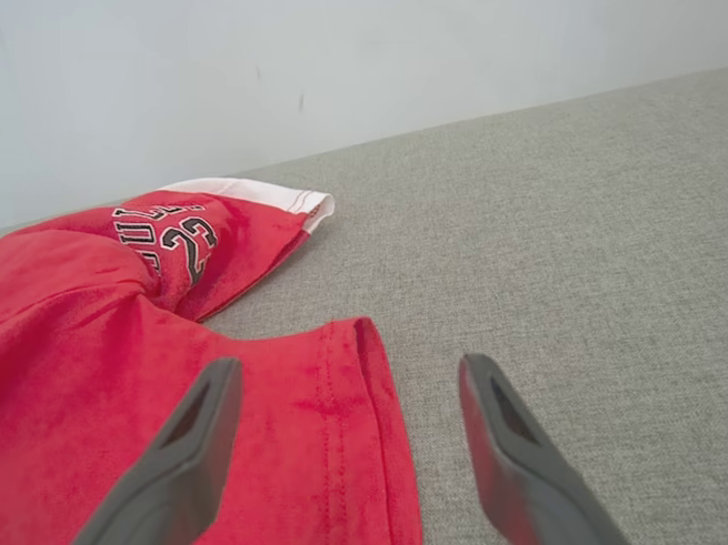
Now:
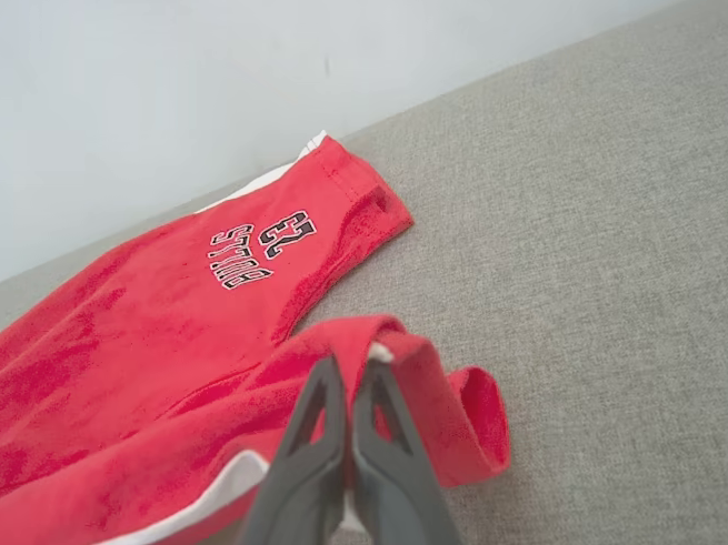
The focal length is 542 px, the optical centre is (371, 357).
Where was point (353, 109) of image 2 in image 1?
[320, 144]
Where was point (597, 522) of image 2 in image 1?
[558, 398]
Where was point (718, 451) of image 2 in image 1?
[656, 347]
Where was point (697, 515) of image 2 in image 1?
[642, 390]
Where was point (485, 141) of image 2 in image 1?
[453, 153]
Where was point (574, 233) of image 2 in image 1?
[532, 210]
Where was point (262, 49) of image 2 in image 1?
[246, 73]
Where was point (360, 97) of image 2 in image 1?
[328, 134]
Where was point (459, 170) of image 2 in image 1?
[430, 169]
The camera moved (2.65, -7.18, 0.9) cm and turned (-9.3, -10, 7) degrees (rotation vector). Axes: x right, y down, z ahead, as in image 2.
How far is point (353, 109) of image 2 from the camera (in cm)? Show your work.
Match in image 1: (320, 144)
Lens distortion: small
Without the rotation = (320, 144) rotated by (9.3, 10, -7) degrees = (381, 39)
Shift in y = 39 - 109 = -70 px
Pixels from centre = 39 - 357 = -318 px
Depth = (focal length × move down - pixels from centre × move ahead) / shift = (542 × (-7.18) - (-318) × 0.9) / (-70) = (-3891.56 - (-286.2)) / (-70) = -3605.36 / (-70) = 51.5 cm
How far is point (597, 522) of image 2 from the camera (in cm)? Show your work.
Match in image 1: (558, 398)
Lens distortion: small
Without the rotation = (558, 398) rotated by (9.3, 10, -7) degrees = (671, 278)
Shift in y = 278 - 522 = -244 px
Pixels from centre = 278 - 357 = -79 px
Depth = (focal length × move down - pixels from centre × move ahead) / shift = (542 × (-7.18) - (-79) × 0.9) / (-244) = (-3891.56 - (-71.1)) / (-244) = -3820.46 / (-244) = 15.7 cm
